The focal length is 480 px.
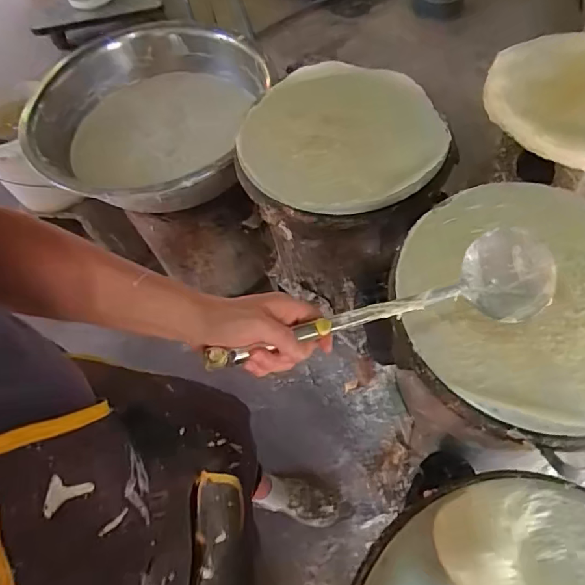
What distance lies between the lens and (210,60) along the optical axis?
1.256 meters

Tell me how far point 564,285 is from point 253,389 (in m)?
1.031

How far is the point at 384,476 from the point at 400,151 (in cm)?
89.9

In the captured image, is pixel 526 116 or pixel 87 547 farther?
pixel 526 116

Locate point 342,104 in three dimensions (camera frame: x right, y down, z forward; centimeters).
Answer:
(10.2, -37.8, 91.3)

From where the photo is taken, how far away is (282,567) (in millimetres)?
1273

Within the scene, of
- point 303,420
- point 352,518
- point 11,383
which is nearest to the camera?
point 11,383

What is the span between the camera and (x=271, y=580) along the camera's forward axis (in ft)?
4.148

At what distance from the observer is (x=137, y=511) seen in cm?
34.5

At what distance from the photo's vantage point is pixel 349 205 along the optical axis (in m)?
0.774

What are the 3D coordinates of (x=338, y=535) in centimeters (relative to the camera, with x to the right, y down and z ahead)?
(12.8, 61.6, 128.4)

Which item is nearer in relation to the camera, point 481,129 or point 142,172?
point 142,172

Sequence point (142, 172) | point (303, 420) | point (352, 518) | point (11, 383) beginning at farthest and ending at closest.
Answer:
point (303, 420) > point (352, 518) > point (142, 172) > point (11, 383)

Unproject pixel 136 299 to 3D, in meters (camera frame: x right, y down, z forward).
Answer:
(-0.130, 0.003, 0.432)

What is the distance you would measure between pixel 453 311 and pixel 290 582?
941 millimetres

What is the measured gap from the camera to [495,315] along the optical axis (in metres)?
0.487

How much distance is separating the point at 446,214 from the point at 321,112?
0.355 m

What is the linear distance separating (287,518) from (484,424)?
0.888 m

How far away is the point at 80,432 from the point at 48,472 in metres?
0.028

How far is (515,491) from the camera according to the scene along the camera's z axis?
1.716ft

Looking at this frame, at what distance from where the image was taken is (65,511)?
0.273 meters

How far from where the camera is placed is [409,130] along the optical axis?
0.854 meters

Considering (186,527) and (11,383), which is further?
(186,527)
